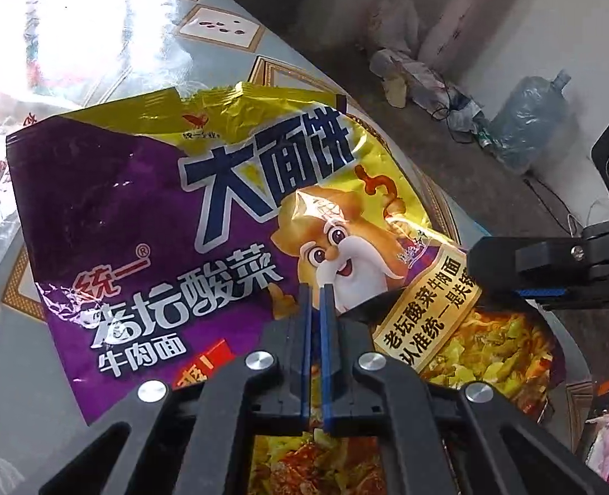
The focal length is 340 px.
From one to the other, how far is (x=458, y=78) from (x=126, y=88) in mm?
1668

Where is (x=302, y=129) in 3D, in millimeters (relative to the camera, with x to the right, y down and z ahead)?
(-1, -52, 145)

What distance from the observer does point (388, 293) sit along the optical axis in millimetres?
129

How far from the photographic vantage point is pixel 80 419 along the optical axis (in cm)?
7.8

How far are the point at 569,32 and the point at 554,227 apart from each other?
0.86 meters

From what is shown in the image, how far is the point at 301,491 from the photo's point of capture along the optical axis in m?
0.09

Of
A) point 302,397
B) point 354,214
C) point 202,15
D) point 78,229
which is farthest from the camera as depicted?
point 202,15

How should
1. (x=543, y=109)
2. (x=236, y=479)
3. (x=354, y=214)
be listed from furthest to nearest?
(x=543, y=109), (x=354, y=214), (x=236, y=479)

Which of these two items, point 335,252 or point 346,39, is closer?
point 335,252

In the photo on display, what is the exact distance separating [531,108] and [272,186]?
4.532 ft

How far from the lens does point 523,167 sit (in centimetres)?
122.9

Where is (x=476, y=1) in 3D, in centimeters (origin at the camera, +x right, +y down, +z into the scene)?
(71.0, -99.9, 101.4)

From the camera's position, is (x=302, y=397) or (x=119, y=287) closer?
(x=302, y=397)

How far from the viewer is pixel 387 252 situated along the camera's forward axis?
0.13 meters

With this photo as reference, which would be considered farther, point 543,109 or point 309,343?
point 543,109

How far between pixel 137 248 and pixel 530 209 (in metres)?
1.40

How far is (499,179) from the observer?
116.3cm

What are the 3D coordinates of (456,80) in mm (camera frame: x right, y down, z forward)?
(738, -800, 1407)

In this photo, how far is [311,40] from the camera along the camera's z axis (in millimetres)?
1211

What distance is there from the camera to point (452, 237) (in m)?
0.17

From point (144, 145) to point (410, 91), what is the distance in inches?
51.58

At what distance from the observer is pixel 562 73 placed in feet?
3.13

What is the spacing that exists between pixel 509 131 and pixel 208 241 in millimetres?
1435
